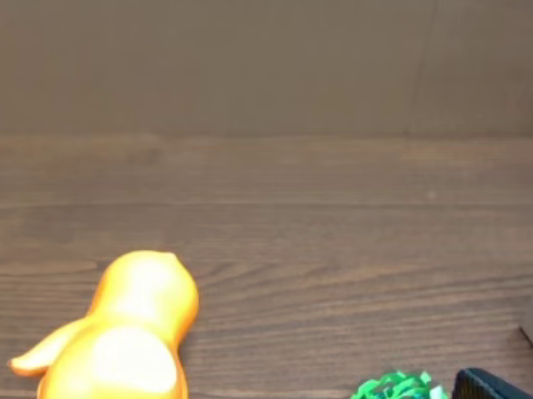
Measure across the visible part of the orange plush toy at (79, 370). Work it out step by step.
Actual span ≈ 8.0 cm
Endpoints: (13, 370), (181, 370)
Span in the image = 181 - 13 = 168 px
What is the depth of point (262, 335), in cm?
33.4
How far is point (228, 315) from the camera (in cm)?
34.9
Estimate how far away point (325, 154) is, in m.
0.564
